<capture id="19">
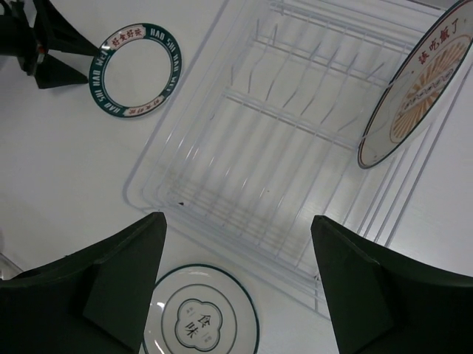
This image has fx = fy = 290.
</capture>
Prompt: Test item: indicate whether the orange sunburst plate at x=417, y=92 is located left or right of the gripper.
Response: Right, I think.

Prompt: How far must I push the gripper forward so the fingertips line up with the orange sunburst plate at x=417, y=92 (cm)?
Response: The orange sunburst plate at x=417, y=92 is 20.2 cm ahead.

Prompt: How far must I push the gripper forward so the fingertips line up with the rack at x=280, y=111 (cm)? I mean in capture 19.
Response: Something like 30.4 cm.

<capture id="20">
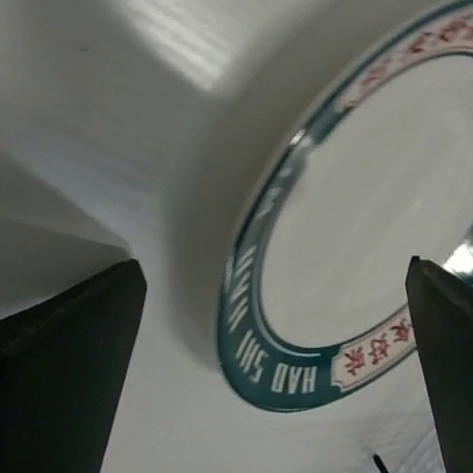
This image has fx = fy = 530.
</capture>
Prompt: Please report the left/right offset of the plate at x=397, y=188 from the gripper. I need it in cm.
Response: 4.7 cm to the right.

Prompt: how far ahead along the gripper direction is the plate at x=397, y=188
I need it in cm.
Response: Approx. 5.3 cm.

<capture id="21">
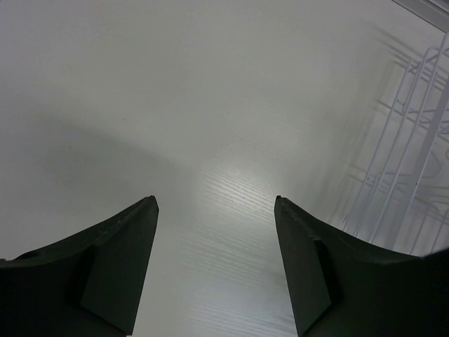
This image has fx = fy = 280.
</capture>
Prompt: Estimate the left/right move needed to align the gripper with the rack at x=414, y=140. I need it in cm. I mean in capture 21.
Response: For the rack at x=414, y=140: 27.1 cm to the right.

